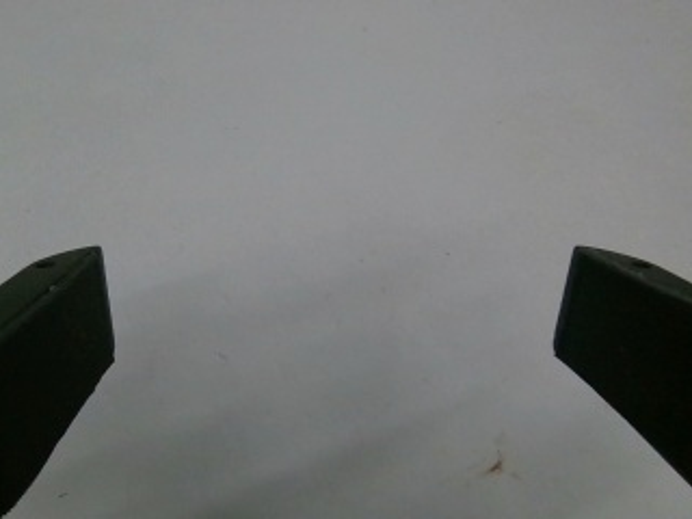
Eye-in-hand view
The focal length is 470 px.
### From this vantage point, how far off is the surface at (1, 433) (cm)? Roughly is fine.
around 6 centimetres

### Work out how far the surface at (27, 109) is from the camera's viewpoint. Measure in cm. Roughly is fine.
around 17 centimetres

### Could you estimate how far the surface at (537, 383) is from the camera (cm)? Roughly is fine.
around 15 centimetres

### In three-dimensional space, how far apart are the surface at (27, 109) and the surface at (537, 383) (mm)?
around 205 millimetres

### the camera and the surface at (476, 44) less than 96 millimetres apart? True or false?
false

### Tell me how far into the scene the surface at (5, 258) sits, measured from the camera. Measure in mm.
around 137 millimetres

